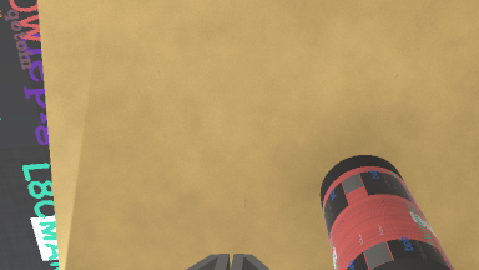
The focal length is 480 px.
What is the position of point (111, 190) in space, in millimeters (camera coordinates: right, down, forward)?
(-75, 32, 289)

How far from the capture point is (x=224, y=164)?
279 mm

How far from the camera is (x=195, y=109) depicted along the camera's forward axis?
267mm

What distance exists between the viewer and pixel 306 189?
28.3 cm

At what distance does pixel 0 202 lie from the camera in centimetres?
29.7

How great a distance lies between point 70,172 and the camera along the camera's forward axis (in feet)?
0.939

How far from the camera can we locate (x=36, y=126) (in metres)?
0.276

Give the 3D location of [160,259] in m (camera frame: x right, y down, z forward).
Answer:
(-0.049, 0.077, 0.306)

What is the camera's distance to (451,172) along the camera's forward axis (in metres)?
0.274

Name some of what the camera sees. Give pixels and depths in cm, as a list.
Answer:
- bottle (388, 251): 19.1 cm

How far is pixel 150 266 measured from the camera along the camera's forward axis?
30.9 centimetres
